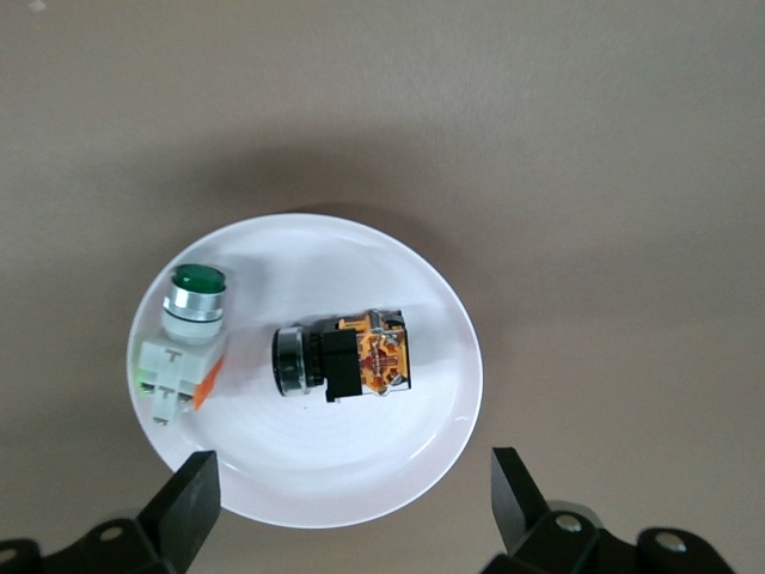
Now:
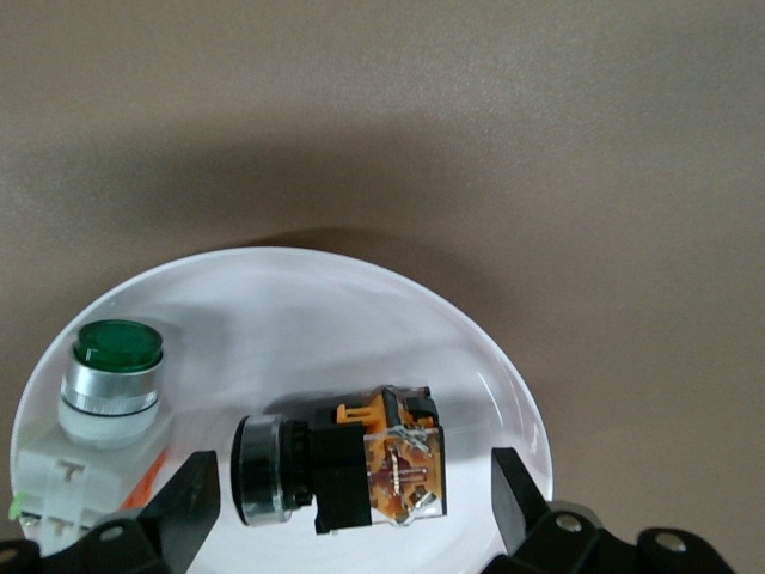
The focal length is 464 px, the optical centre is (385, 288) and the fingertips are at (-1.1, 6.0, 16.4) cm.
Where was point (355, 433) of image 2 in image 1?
[350, 334]
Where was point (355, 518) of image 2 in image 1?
[351, 390]
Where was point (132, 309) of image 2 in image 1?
[204, 257]
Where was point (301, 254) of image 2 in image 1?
[316, 218]
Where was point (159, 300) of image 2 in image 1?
[221, 252]
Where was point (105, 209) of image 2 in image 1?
[186, 191]
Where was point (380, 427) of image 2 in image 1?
[367, 330]
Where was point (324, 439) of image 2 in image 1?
[330, 338]
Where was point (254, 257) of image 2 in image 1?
[284, 221]
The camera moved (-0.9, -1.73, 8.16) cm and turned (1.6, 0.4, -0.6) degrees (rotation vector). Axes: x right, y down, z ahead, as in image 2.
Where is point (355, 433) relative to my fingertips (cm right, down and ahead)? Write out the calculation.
Match in image 1: (350, 334)
Lens distortion: small
Without the rotation = (350, 334) rotated by (-1.6, -0.4, 0.6) degrees = (346, 347)
Parallax in y = 347 − 433 = -86 px
Pixels from centre = 347 − 288 = 59 px
Depth = (focal length × move down − pixels from centre × move ahead) ÷ parallax = (464 × (-1.73) − 59 × 8.16) ÷ (-86) = (-802.72 − 481.44) ÷ (-86) = -1284.16 ÷ (-86) = 14.9 cm
Right of the camera = (x − centre x) × depth ÷ focal length = (355 − 385) × 14.9 ÷ 464 = -1.0 cm
Down from the camera = (y − centre y) × depth ÷ focal length = (433 − 288) × 14.9 ÷ 464 = 4.7 cm
From the fingertips = (right, down, depth) − fingertips = (-1.0, 4.7, 14.9) − (-1.1, 6.0, 16.4) = (0.1, -1.3, -1.5) cm
Would the fingertips close on that exact spot? maybe
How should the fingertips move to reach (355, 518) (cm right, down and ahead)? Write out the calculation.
Match in image 1: (351, 390)
Lens distortion: small
Without the rotation = (351, 390) rotated by (-1.6, -0.4, 0.6) degrees = (346, 403)
Parallax in y = 403 − 518 = -115 px
Pixels from centre = 403 − 288 = 115 px
Depth = (focal length × move down − pixels from centre × move ahead) ÷ parallax = (464 × (-1.73) − 115 × 8.16) ÷ (-115) = (-802.72 − 938.4) ÷ (-115) = -1741.12 ÷ (-115) = 15.1 cm
Right of the camera = (x − centre x) × depth ÷ focal length = (355 − 385) × 15.1 ÷ 464 = -1.0 cm
Down from the camera = (y − centre y) × depth ÷ focal length = (518 − 288) × 15.1 ÷ 464 = 7.5 cm
From the fingertips = (right, down, depth) − fingertips = (-1.0, 7.5, 15.1) − (-1.1, 6.0, 16.4) = (0.1, 1.5, -1.3) cm
Would the fingertips close on that exact spot? maybe
